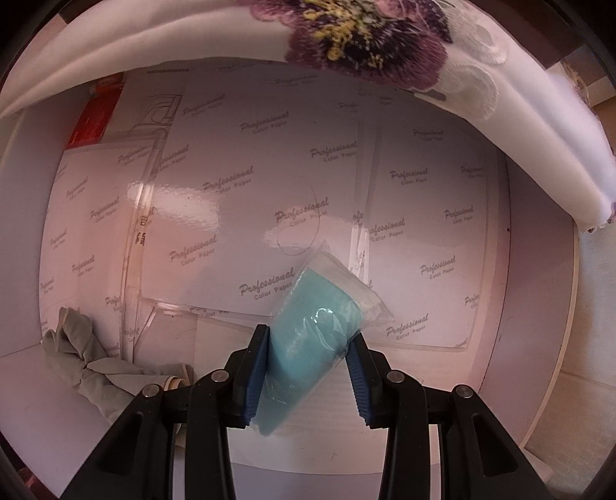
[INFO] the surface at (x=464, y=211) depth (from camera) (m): 0.15
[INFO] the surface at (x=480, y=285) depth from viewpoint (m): 0.15
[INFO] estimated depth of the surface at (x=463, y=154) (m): 0.15
